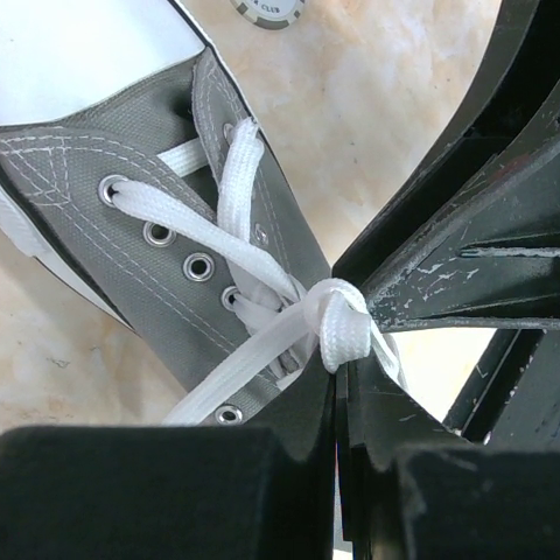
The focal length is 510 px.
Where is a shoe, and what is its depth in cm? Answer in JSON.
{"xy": [105, 140], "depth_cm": 13.4}
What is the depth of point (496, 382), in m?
0.34
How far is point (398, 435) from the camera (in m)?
0.08
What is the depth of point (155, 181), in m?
0.14
